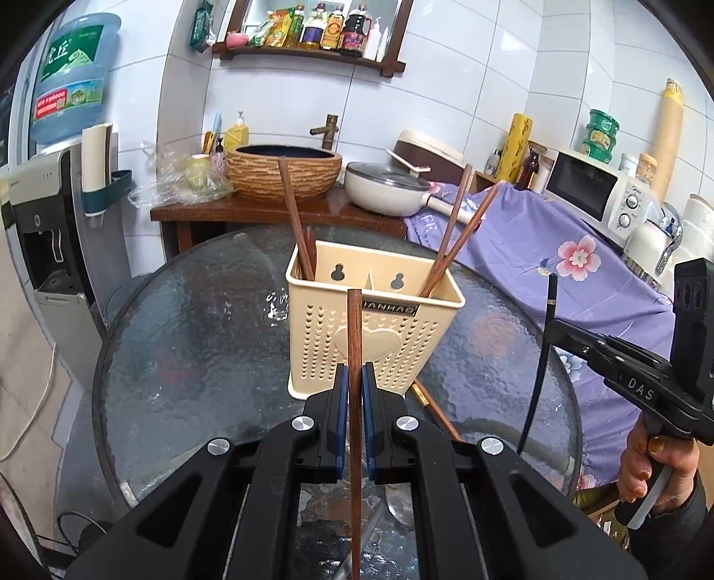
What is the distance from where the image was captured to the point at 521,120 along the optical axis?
0.848m

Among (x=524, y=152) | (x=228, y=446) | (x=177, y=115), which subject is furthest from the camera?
(x=524, y=152)

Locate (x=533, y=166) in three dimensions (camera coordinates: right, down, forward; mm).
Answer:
(727, -549, 850)

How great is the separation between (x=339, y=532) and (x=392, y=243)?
61.7 cm

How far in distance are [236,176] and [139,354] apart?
613 mm

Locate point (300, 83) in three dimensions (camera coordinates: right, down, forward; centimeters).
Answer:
(-21.9, -85.6, 81.7)

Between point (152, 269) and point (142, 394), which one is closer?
point (142, 394)

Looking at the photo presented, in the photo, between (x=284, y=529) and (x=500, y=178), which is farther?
(x=500, y=178)

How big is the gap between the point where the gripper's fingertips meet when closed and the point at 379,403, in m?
0.041

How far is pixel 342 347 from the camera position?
0.760ft

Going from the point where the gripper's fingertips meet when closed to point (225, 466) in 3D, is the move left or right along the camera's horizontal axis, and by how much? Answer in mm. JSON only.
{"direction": "left", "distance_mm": 35}

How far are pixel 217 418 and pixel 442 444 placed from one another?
0.253 metres

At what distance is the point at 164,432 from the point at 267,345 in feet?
0.564

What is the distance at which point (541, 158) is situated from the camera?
2.755ft

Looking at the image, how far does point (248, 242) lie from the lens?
543 mm

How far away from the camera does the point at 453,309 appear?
20.8 centimetres

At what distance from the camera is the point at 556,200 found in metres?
0.809

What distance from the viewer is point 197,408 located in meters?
0.239

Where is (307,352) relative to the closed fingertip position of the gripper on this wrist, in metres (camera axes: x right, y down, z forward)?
(-0.043, 0.011, 0.107)

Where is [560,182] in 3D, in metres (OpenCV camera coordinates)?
(0.798, -0.461, 0.775)

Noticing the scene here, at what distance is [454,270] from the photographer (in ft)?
2.048

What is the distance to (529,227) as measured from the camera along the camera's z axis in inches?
32.43

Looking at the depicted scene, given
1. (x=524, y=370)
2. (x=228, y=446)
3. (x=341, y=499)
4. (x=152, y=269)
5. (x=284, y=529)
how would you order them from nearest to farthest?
(x=284, y=529), (x=228, y=446), (x=341, y=499), (x=524, y=370), (x=152, y=269)

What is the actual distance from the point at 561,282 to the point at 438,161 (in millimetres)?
602

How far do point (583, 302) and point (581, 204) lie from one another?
1.352 feet

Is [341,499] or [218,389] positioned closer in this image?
[341,499]

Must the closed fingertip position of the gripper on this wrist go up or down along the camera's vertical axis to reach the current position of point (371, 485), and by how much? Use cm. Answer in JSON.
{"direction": "down", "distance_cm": 14.1}
